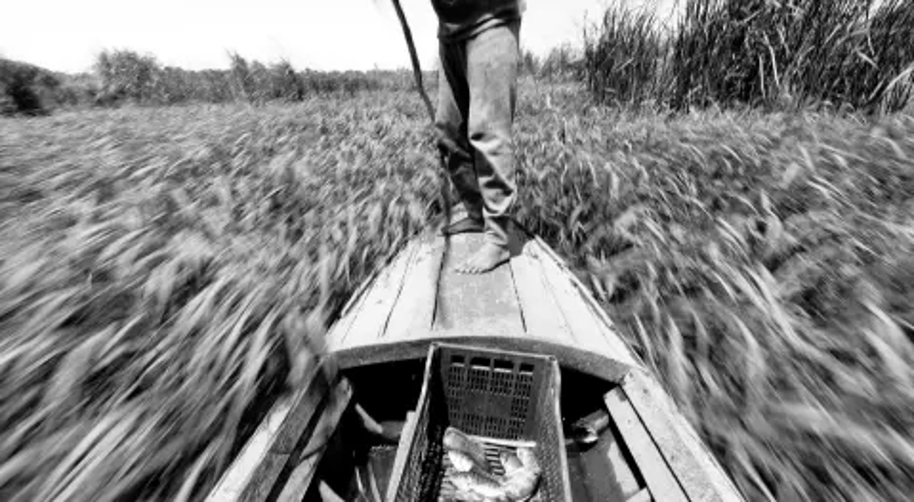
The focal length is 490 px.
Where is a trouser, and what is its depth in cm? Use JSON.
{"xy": [481, 123], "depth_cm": 171.8}
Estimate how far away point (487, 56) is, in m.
1.672
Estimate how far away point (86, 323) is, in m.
1.107
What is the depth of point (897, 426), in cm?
98.9
